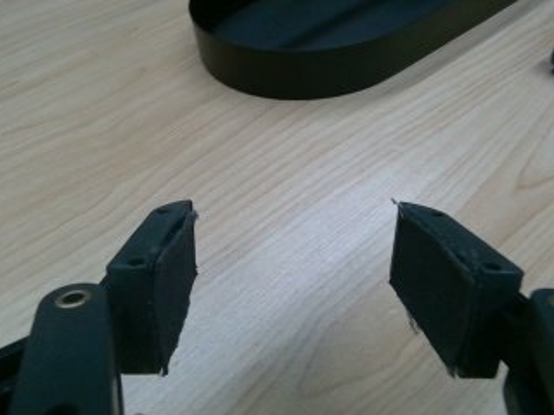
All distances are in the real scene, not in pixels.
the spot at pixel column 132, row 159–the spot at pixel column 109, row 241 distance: 2 in.
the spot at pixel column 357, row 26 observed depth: 10 in.
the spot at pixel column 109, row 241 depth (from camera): 6 in.
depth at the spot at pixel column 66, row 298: 3 in.
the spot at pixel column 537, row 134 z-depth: 7 in.
